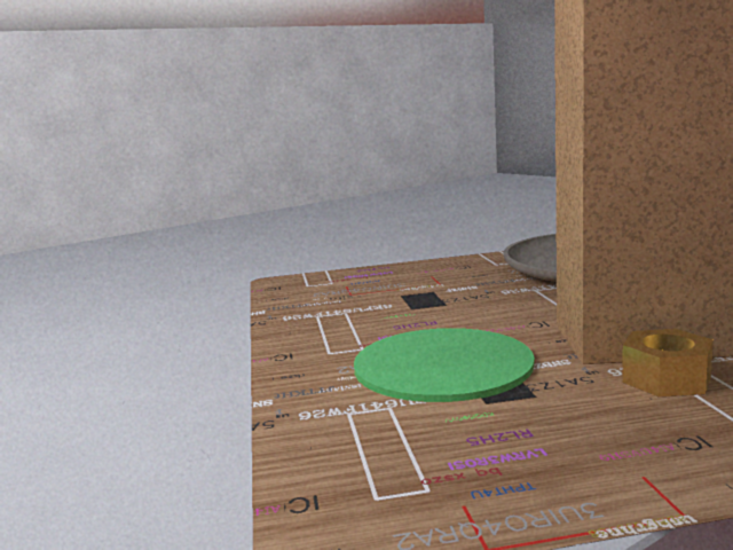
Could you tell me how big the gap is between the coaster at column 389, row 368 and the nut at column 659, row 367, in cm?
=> 4.6
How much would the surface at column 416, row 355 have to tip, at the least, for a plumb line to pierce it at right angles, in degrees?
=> 0
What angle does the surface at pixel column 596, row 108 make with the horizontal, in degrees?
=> 90
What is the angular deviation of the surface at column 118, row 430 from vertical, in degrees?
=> 90
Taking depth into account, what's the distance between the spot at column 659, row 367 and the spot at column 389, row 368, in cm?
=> 13.7
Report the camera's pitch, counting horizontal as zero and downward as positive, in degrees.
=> 14
